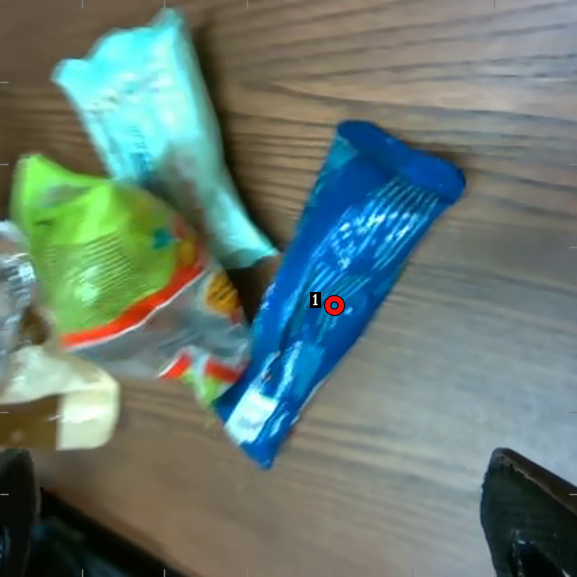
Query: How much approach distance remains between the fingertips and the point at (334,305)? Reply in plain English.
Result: The gripper's remaining advance to be level with the point at (334,305) is 121 mm.
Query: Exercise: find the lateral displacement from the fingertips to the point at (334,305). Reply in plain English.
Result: To line the gripper up with the point at (334,305), it needs to move 31 mm to the right.
